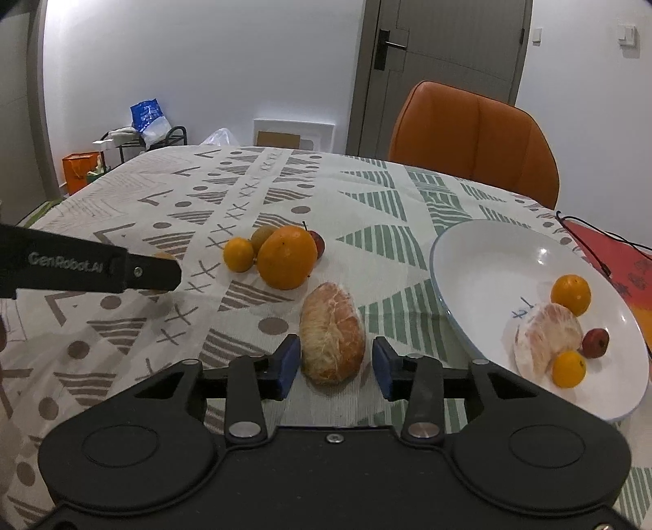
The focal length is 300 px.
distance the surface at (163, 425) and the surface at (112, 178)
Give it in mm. 448
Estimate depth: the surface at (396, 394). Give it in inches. 3.7
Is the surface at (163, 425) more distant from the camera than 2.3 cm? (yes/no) Yes
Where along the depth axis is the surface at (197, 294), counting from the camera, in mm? 197
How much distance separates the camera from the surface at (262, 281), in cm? 21.5
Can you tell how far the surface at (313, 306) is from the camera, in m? 0.158
